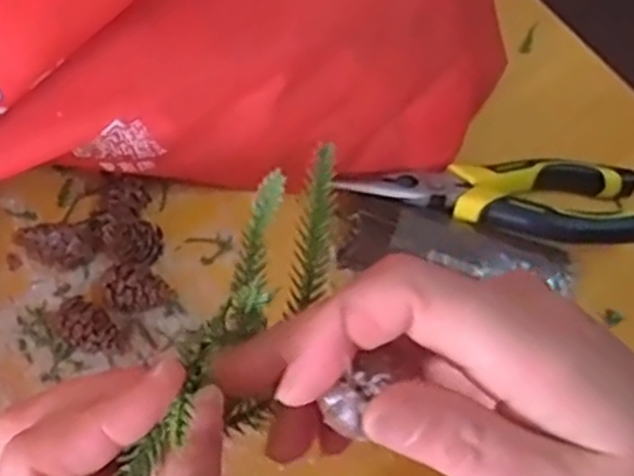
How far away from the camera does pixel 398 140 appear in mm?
395

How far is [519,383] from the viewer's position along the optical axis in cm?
19.0

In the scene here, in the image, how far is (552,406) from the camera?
190 millimetres

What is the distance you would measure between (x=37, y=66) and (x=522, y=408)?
0.636 feet

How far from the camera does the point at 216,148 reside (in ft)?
1.16

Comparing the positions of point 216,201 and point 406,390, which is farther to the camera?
point 216,201

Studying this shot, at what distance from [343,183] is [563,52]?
0.16 metres

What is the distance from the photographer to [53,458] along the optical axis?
173 mm

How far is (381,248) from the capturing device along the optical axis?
0.39 m

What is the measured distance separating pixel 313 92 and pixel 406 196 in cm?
7.9

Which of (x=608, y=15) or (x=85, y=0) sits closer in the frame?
(x=85, y=0)

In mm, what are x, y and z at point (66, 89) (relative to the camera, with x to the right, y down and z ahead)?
(-98, -58, 305)

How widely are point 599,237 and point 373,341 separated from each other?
0.796ft

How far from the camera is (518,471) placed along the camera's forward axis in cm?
18.9

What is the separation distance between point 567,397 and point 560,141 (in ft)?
1.04

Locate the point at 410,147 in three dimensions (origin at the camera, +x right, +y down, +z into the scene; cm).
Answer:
(4.6, -4.5, 40.3)

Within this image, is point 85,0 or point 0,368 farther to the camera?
point 0,368

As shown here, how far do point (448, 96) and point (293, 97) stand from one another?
0.287 feet

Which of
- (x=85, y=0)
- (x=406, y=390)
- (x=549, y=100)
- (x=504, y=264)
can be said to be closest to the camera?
(x=406, y=390)

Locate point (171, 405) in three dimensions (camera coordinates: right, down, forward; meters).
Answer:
(-0.034, 0.039, 0.181)

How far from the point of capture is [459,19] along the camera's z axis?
1.262 ft

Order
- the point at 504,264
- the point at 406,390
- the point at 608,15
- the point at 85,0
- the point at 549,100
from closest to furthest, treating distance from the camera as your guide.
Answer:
the point at 406,390 < the point at 85,0 < the point at 504,264 < the point at 549,100 < the point at 608,15

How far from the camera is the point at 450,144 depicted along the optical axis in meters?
0.41
